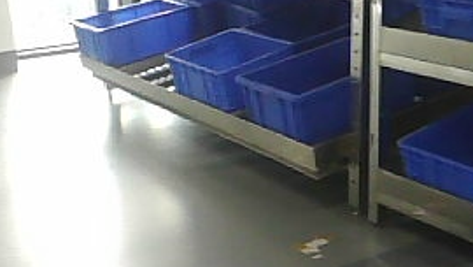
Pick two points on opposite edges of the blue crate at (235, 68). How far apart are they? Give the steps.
True size ≈ 42.0 cm
Endpoints: (177, 90), (289, 49)
Size in the image = sqrt((289 - 177)^2 + (90 - 49)^2) = 119 px
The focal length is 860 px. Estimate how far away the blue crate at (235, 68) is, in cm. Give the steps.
Distance from the camera = focal length * true size / size in the image = 860 * 42.0 / 119 = 303.5 cm
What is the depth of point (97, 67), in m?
3.60
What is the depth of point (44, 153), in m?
3.20
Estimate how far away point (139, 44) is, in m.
3.55
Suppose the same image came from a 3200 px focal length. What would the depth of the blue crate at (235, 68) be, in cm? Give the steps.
Distance from the camera = focal length * true size / size in the image = 3200 * 42.0 / 119 = 1129.4 cm
